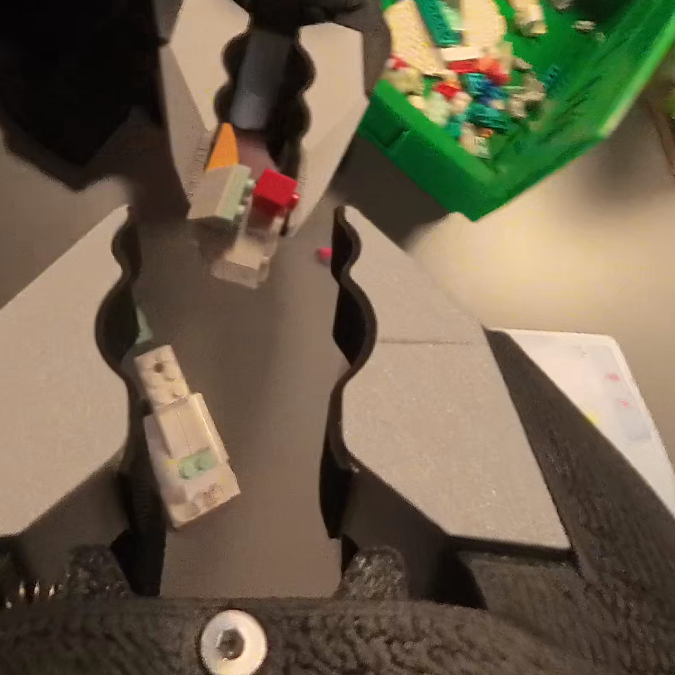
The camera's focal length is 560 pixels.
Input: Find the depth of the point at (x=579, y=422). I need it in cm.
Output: The distance from the camera to the point at (x=579, y=422) is 8.6 cm.
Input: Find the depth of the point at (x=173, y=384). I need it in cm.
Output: The distance from the camera to the point at (x=173, y=384) is 23.7 cm.
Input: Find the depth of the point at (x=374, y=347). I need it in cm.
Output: The distance from the camera to the point at (x=374, y=347) is 9.3 cm.
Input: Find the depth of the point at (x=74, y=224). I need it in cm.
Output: The distance from the camera to the point at (x=74, y=224) is 25.9 cm.
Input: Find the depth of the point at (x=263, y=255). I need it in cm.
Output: The distance from the camera to the point at (x=263, y=255) is 14.4 cm.
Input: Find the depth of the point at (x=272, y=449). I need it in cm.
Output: The distance from the camera to the point at (x=272, y=449) is 27.6 cm.
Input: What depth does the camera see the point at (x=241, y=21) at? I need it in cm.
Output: The point at (x=241, y=21) has a depth from the camera of 18.5 cm.
